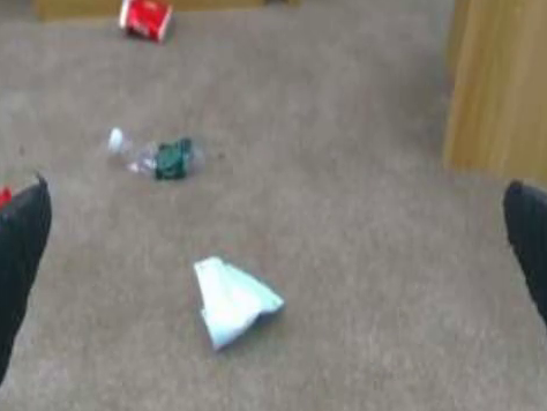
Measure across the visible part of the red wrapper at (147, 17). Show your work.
Real size ≈ 11.6 cm
Opposite edges: (121, 10), (169, 23)
Size in the image = √((169 − 121)² + (23 − 10)²) = 50 px
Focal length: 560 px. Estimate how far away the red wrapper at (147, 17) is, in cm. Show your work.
Distance = focal length × real size ÷ size in the image = 560 × 11.6 ÷ 50 = 129.9 cm
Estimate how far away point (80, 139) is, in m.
1.031
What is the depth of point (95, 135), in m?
1.038
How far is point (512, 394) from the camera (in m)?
0.660
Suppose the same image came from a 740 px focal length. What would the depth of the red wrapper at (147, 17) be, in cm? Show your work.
Distance = focal length × real size ÷ size in the image = 740 × 11.6 ÷ 50 = 171.7 cm
